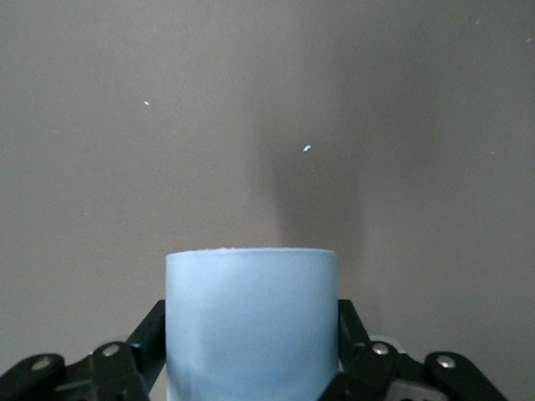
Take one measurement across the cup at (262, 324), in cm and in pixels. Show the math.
Real size: about 6.6 cm
Endpoints: (165, 324), (337, 324)
Size in pixels = 337 - 165 = 172 px
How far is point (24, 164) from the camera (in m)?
0.29
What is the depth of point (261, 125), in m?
0.29
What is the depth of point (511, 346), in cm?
27.8
